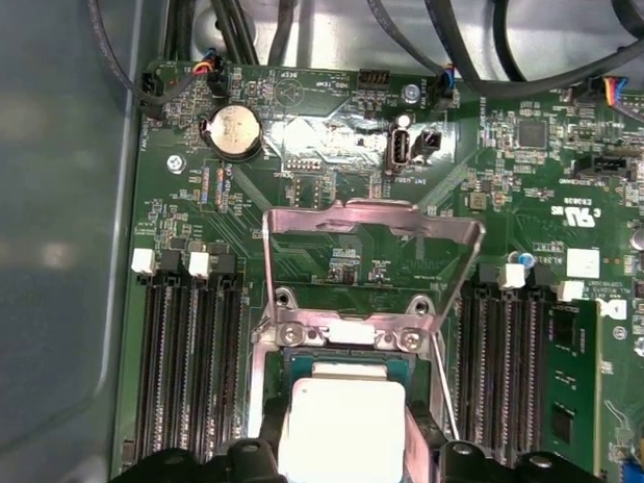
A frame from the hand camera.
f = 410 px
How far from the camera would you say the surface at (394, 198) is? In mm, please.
170
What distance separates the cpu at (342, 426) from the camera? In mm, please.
146
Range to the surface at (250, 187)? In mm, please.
168
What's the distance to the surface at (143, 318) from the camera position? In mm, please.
160
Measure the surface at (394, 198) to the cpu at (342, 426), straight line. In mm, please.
89
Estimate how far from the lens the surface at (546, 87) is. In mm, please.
165
